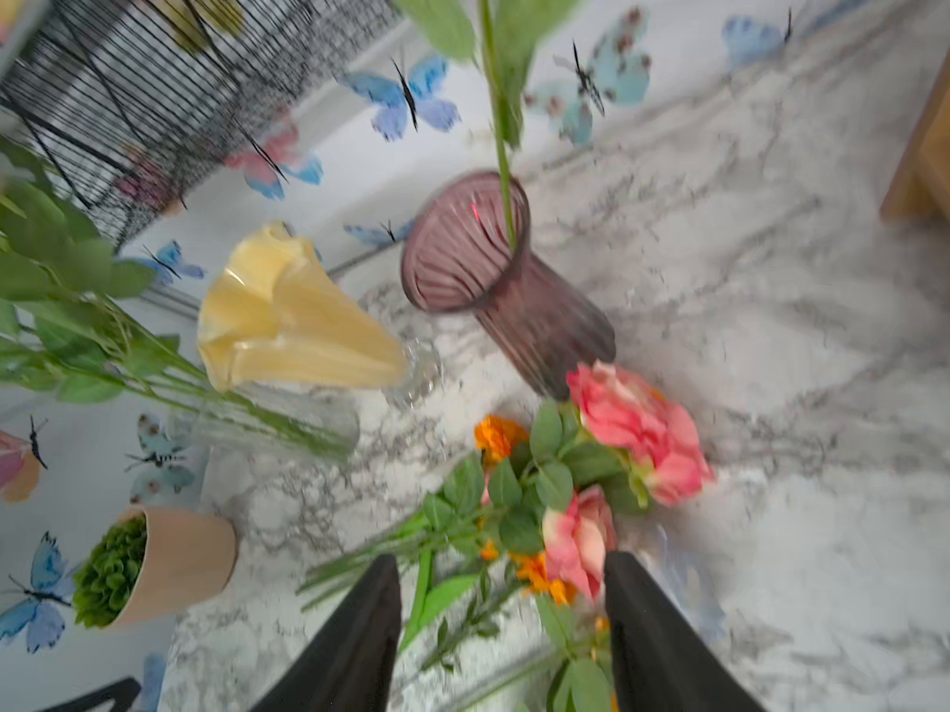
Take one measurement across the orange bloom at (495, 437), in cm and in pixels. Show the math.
Actual span ≈ 4.5 cm
Edges: (481, 450), (514, 422)
Apparent span = √((514 - 481)² + (450 - 422)²) = 43 px
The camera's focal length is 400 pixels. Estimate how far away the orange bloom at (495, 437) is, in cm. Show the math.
Depth = focal length · actual span / apparent span = 400 · 4.5 / 43 = 41.9 cm
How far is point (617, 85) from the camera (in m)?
0.460
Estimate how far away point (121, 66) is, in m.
0.409
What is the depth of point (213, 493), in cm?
66.8
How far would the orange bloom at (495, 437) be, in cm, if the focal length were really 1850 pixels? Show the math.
Depth = focal length · actual span / apparent span = 1850 · 4.5 / 43 = 193.6 cm
